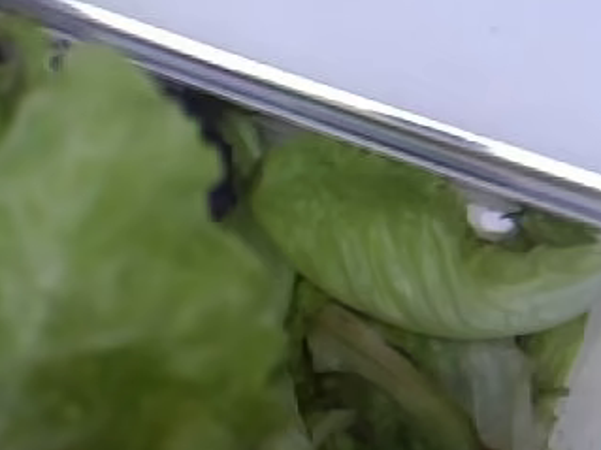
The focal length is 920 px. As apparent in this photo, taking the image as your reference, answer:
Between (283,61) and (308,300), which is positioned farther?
(283,61)

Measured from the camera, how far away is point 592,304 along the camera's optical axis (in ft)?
0.645

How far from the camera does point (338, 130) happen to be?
0.189 m

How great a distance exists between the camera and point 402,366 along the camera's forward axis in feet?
0.661

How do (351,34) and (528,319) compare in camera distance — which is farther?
(351,34)

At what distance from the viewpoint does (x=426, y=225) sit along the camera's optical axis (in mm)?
195

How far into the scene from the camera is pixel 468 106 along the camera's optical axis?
224 mm

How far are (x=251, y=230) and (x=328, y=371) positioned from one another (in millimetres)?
39

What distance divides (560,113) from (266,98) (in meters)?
0.070

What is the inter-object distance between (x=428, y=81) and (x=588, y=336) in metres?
0.069

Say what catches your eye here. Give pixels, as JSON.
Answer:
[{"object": "ruffled green lettuce", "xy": [72, 273]}]

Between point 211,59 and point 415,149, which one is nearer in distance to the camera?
point 415,149

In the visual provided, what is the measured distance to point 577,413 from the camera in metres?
0.202

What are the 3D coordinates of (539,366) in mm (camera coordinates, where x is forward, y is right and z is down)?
(204, 52, 31)

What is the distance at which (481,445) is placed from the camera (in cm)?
19.8

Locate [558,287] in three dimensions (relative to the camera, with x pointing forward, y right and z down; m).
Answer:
(0.195, 0.053, 0.013)

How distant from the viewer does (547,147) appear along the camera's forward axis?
0.731ft

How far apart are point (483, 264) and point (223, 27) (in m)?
0.087
